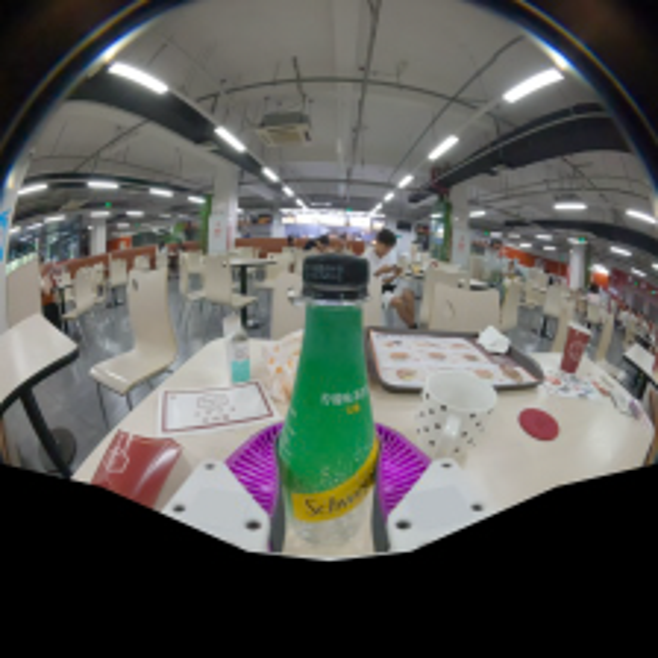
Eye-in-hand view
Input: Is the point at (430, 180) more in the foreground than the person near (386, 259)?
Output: No
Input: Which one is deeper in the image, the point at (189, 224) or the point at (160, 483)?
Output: point at (189, 224)
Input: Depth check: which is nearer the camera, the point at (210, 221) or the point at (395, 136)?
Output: point at (395, 136)
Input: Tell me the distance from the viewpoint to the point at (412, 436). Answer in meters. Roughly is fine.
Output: 0.3
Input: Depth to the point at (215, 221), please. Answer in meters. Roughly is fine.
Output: 6.1
